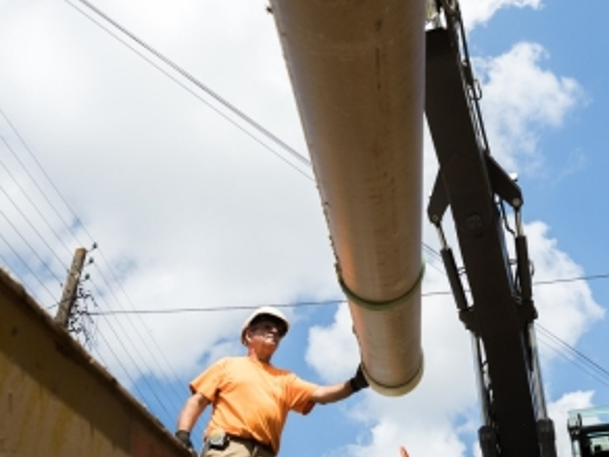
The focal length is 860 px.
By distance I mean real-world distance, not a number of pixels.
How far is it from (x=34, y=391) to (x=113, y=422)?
328 millimetres

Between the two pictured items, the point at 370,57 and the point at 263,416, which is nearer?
the point at 370,57

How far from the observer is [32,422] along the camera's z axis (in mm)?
1839

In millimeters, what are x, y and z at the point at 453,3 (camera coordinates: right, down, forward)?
(881, -1329, 5027)

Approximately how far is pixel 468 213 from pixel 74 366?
385 cm

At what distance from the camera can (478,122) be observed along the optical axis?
5521mm

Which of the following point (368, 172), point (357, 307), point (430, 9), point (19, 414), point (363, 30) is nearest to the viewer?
point (19, 414)

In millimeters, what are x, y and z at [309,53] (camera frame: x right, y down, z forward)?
(17, -450, 2230)

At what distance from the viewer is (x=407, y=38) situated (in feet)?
7.34

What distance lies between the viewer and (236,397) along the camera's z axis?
4654mm

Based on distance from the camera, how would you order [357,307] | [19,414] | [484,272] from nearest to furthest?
[19,414]
[357,307]
[484,272]

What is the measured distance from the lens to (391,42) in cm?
220

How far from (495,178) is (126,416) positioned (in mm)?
4145

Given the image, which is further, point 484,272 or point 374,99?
point 484,272

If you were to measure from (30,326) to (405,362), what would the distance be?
8.61 ft

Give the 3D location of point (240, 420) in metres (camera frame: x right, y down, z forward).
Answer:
(-0.32, 1.00, 4.57)

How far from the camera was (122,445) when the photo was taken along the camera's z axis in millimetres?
2172

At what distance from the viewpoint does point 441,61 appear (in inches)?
185

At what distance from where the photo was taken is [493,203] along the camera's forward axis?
217 inches

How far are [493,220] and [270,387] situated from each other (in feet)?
6.08

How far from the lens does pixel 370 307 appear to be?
3579 millimetres

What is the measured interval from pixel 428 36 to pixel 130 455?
119 inches

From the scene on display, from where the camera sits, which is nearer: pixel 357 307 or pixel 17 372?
pixel 17 372
